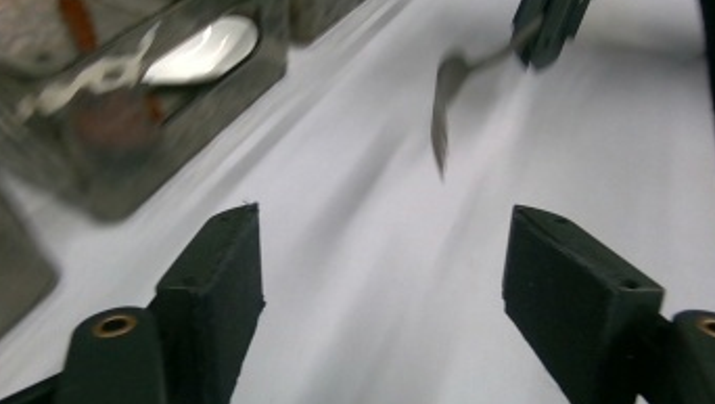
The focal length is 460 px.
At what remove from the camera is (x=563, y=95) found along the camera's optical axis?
0.308 metres

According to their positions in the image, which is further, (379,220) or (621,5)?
(621,5)

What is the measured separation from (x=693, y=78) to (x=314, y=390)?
0.355 m

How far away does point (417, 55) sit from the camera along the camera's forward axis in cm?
31.9

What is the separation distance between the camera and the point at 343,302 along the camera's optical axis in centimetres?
18.8

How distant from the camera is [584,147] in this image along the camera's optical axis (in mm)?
274

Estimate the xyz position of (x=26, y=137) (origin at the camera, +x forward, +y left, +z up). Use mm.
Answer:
(170, 127, 25)

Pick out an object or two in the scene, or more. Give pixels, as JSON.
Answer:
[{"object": "fork", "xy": [444, 99]}]

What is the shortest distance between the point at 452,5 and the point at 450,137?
0.542 ft

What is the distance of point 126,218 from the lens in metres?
0.201

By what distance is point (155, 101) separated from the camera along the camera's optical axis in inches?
7.41

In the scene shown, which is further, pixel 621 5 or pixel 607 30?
pixel 621 5

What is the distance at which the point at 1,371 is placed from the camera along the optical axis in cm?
15.4

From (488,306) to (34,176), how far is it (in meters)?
0.205

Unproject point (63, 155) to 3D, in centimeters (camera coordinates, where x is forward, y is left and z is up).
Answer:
(16.7, 11.0, 1.7)

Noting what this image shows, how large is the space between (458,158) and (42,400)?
8.87 inches

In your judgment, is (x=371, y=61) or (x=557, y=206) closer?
(x=557, y=206)

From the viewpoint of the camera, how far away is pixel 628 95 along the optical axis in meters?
0.318
